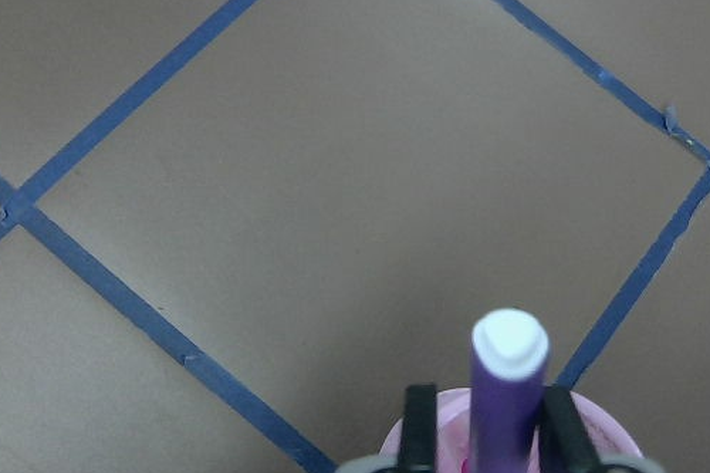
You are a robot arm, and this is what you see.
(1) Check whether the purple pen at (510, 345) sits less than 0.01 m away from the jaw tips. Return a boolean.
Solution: False
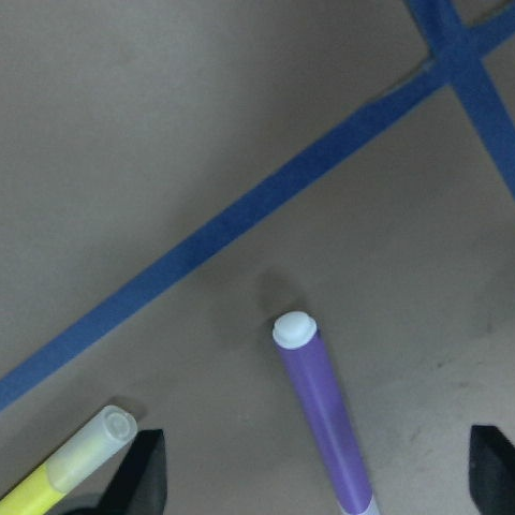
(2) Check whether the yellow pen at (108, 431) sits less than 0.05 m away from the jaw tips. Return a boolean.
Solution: False
